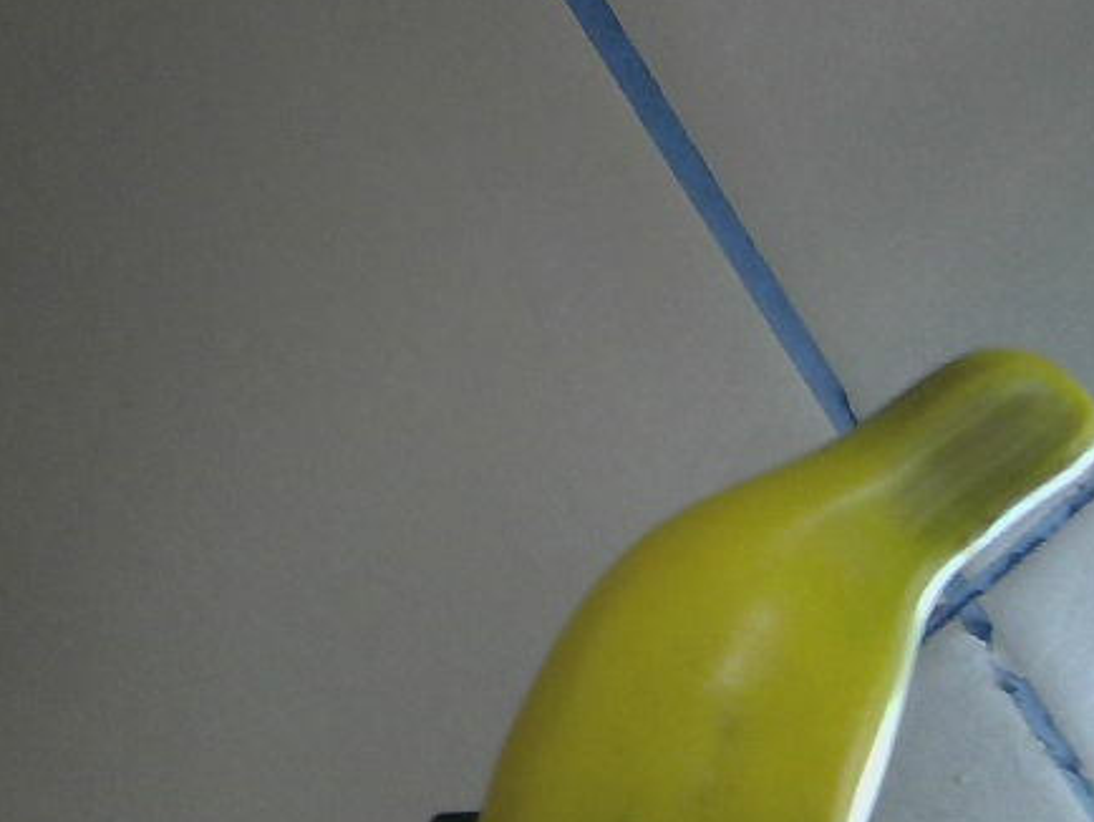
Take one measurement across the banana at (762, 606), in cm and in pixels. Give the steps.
Actual span: about 3.9 cm
Edges: (646, 535), (904, 693)
Apparent span = sqrt((904 - 646)^2 + (693 - 535)^2) = 303 px
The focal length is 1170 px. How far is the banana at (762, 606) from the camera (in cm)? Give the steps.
Distance from the camera = focal length * actual span / apparent span = 1170 * 3.9 / 303 = 15.1 cm
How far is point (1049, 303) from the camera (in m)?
0.42
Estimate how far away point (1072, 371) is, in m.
0.43
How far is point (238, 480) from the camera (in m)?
0.34
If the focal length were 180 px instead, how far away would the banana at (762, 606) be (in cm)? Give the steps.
Distance from the camera = focal length * actual span / apparent span = 180 * 3.9 / 303 = 2.3 cm
